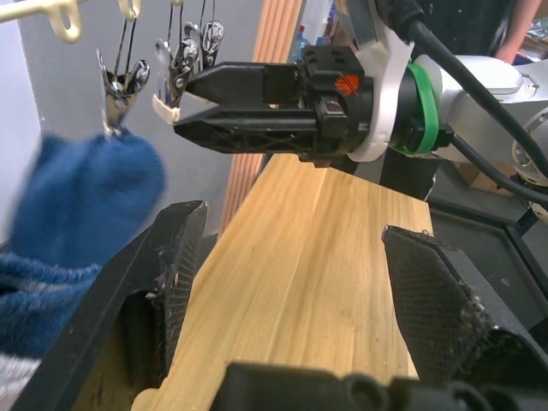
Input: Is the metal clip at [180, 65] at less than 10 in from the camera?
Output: Yes
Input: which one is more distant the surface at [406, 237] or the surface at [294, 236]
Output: surface at [294, 236]
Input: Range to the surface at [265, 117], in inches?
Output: 6.3
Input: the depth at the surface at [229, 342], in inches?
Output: 11.9
